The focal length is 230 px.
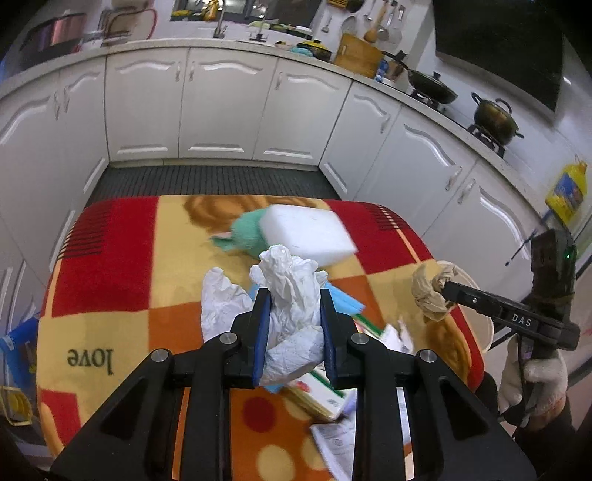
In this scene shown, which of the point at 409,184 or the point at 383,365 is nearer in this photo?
the point at 383,365

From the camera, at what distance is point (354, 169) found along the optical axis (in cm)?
117.6

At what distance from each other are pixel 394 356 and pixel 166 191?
3.928ft

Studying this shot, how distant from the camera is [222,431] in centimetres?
4.1

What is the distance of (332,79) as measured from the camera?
1.044 m

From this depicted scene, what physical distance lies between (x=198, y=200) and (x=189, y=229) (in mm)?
57

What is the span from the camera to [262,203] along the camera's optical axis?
0.330 m

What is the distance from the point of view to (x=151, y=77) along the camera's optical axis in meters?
0.735

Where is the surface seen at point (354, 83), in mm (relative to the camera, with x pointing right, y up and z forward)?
(361, 930, 1064)

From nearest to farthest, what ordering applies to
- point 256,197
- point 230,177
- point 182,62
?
point 256,197
point 182,62
point 230,177

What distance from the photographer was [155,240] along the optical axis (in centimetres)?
23.2

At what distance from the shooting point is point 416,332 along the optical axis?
244mm

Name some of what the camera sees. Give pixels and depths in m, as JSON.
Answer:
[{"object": "white crumpled tissue", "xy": [292, 292], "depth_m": 0.113}, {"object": "desk", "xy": [110, 259], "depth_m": 0.195}]

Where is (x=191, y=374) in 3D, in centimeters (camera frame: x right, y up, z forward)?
(-3.5, -4.6, 6.4)

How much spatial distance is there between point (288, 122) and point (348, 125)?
35.2cm

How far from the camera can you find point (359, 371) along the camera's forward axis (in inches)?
2.58

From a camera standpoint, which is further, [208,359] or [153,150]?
[153,150]

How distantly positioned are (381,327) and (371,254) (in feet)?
0.384
